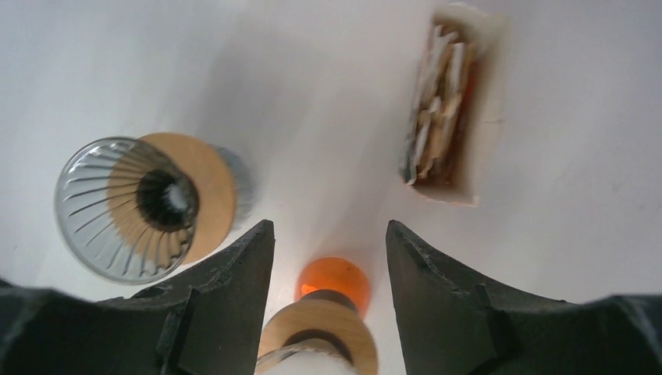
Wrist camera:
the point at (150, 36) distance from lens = 39.0 cm
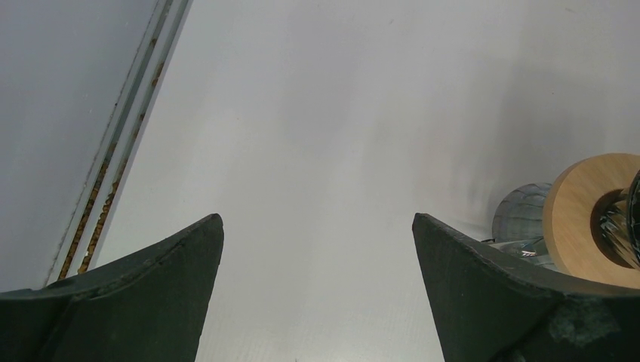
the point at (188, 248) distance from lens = 11.0 cm
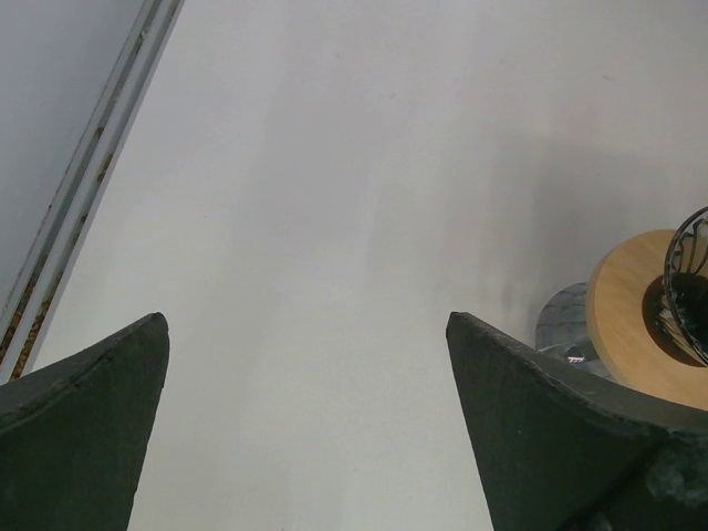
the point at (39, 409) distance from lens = 7.5 cm
